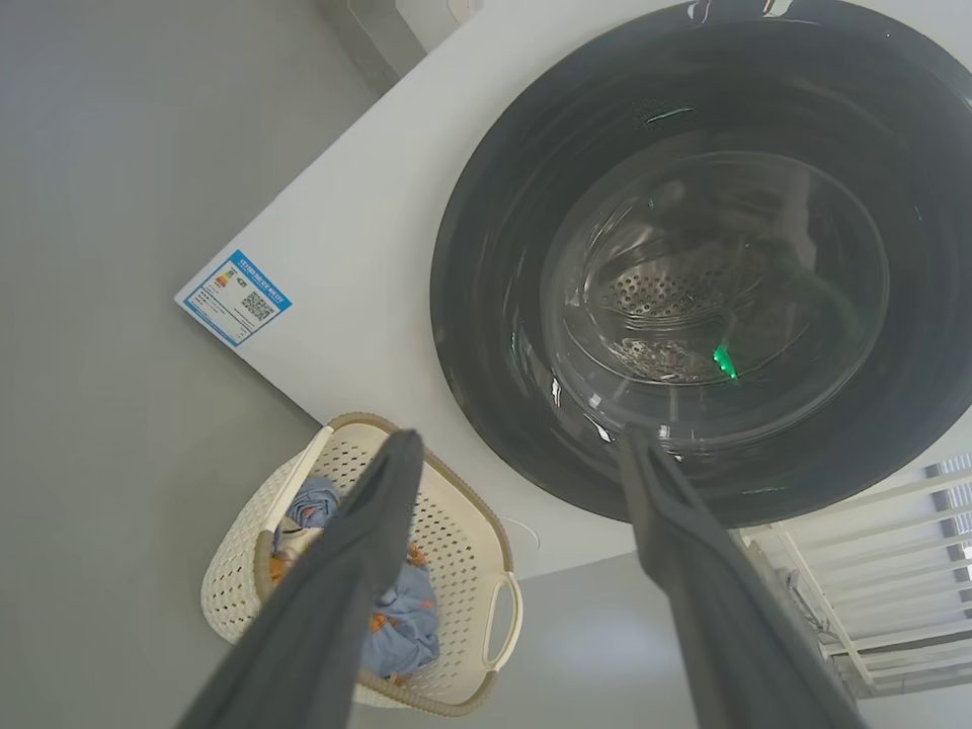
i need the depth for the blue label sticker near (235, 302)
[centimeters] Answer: It's 48.9 cm away.
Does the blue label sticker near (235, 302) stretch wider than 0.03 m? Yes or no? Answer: Yes
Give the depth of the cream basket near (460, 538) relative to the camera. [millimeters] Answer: That's 607 mm.
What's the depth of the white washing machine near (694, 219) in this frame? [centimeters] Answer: Somewhere near 44.0 cm.
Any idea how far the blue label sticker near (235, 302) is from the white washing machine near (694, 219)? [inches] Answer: approx 17.3 in
